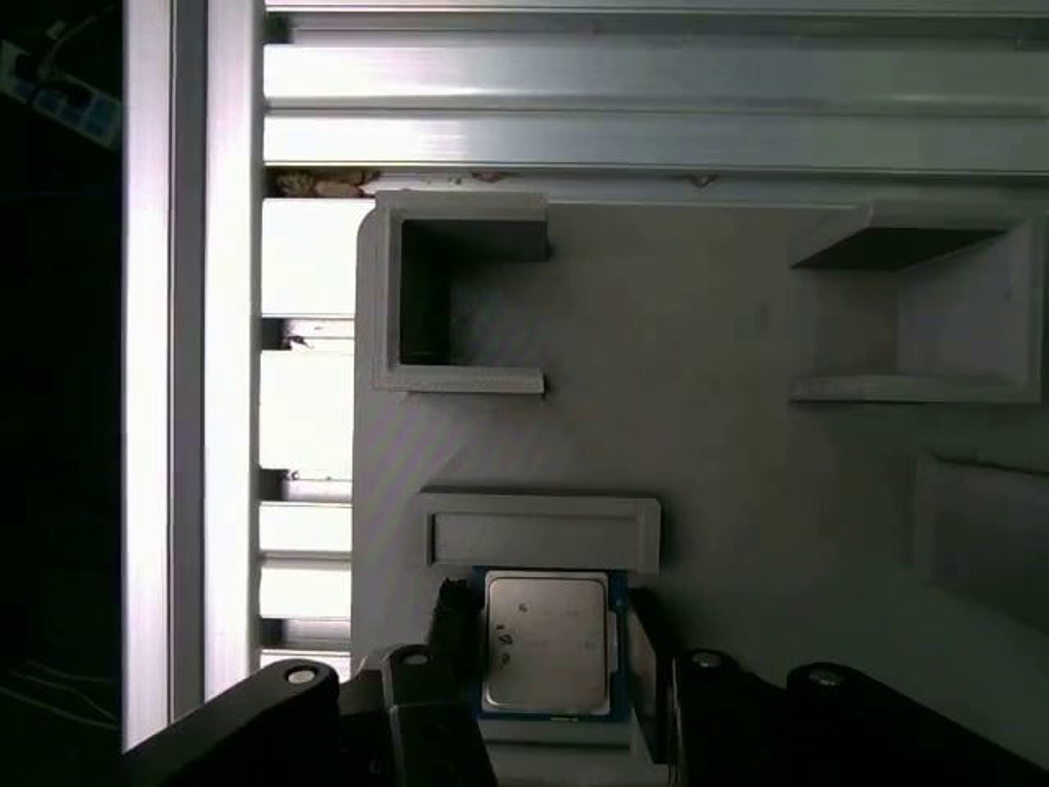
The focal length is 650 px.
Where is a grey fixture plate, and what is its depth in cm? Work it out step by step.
Pixel: (536, 532)
Edges: (422, 526), (660, 535)
Span in the image = √((660 − 422)² + (535 − 526)²) = 238 px
True span ≈ 5.6 cm
Depth = focal length × true span / span in the image = 650 × 5.6 / 238 = 15.3 cm
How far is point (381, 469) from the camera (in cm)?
16.4
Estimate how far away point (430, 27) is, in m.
0.169
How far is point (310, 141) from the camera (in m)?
0.170
